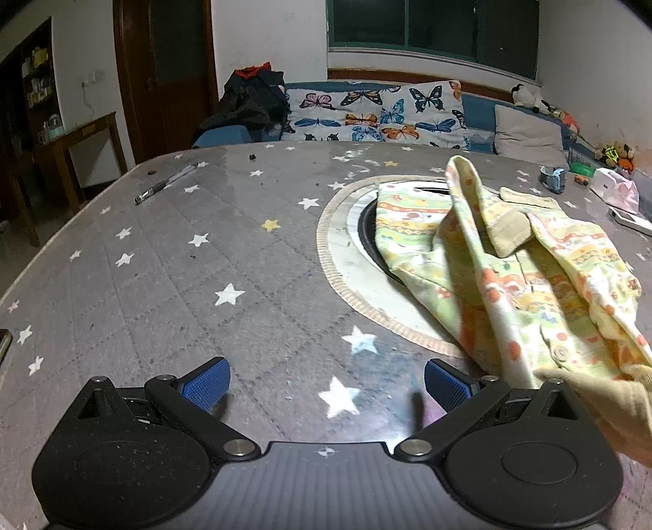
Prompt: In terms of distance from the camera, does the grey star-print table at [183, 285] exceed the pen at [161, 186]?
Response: No.

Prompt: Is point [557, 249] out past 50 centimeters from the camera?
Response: No.

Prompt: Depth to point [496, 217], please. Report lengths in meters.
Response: 0.26

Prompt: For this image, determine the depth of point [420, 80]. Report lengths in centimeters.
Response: 188

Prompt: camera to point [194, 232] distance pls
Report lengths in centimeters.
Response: 30

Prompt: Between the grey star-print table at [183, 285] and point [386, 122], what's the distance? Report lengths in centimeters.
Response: 180

